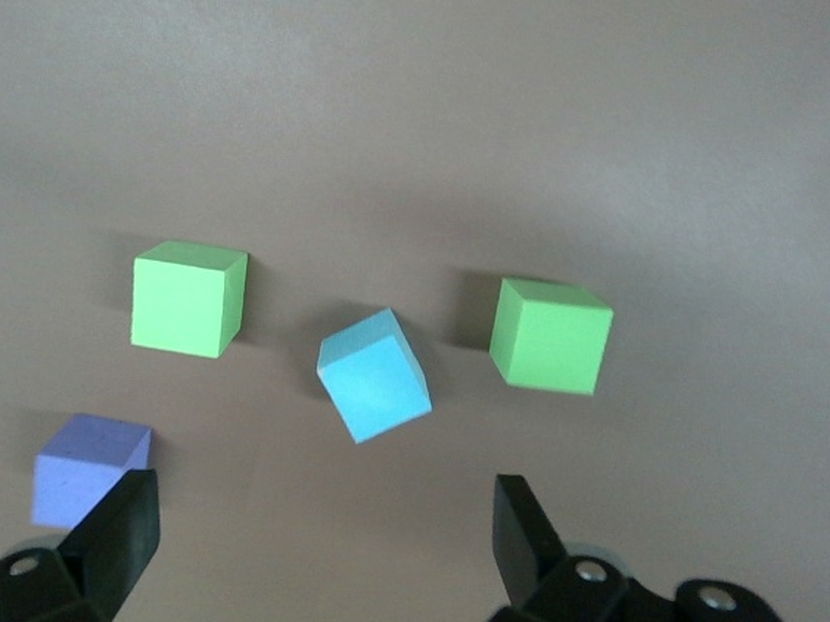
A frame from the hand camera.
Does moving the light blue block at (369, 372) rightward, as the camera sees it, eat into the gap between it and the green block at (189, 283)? No.
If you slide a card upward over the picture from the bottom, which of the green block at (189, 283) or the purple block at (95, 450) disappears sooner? The purple block.
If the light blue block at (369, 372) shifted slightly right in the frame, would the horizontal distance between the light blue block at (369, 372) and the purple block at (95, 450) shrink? No.
